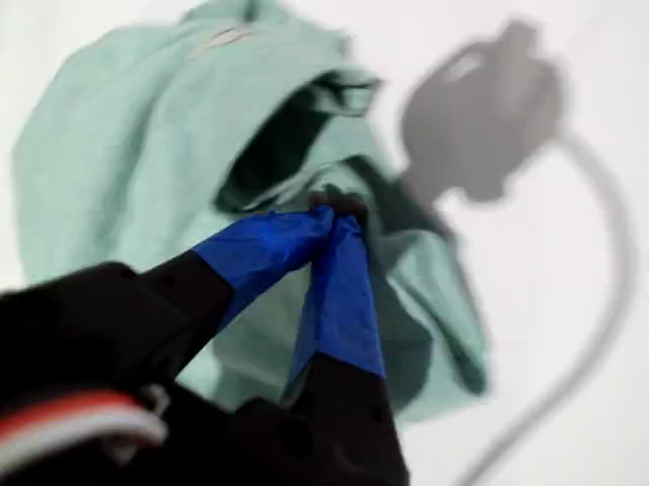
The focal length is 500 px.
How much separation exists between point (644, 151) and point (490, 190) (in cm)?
6.4

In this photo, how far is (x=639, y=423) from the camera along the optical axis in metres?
0.214

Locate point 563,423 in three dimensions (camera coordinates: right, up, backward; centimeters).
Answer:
(10.7, -8.0, -22.2)

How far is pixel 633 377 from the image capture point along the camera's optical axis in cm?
21.5

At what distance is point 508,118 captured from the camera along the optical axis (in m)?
0.226

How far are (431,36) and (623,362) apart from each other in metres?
0.169

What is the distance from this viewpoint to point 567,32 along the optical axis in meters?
0.220

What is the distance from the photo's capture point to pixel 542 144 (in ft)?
0.732

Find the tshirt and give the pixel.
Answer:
[123,142]

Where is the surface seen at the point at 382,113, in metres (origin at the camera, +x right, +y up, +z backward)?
(0.030, 0.062, -0.239)

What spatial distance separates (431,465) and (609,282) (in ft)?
0.378

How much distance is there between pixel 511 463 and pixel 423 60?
190 millimetres

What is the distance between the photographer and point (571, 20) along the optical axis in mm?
220

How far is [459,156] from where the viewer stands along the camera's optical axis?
9.12 inches

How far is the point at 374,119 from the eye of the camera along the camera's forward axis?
0.240m
